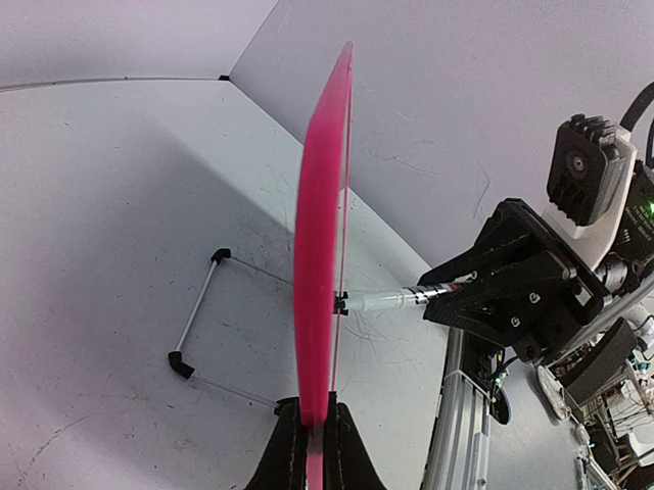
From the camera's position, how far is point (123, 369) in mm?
231

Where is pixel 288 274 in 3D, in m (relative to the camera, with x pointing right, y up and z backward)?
(-0.037, -0.044, -0.431)

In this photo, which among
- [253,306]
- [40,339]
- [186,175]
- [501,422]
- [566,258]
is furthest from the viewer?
[501,422]

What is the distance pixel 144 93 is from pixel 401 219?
1.884 feet

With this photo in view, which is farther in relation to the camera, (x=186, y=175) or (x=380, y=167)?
(x=380, y=167)

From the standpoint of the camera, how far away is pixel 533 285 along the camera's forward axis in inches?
6.27

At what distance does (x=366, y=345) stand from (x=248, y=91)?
0.666 meters

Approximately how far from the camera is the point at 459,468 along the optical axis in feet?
1.129

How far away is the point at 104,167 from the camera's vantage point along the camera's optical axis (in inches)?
13.90

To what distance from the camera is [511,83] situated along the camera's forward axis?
571 mm

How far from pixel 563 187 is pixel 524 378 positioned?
27.45 inches

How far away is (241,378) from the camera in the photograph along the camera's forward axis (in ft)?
0.963

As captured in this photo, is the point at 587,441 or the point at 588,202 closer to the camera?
the point at 588,202

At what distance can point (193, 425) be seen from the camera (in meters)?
0.236

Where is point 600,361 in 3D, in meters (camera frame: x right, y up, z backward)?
(0.822, -0.359, -0.737)

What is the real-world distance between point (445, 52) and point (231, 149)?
465 mm

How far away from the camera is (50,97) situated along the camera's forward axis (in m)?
0.361
